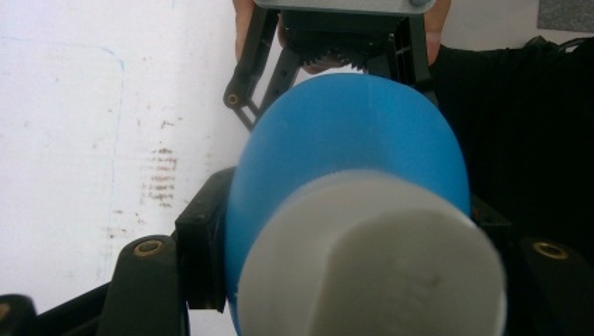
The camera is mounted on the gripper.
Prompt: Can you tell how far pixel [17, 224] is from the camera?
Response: Approximately 38 cm.

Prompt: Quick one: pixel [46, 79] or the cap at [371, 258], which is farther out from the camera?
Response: Pixel [46, 79].

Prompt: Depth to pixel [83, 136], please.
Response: Approximately 37 cm.

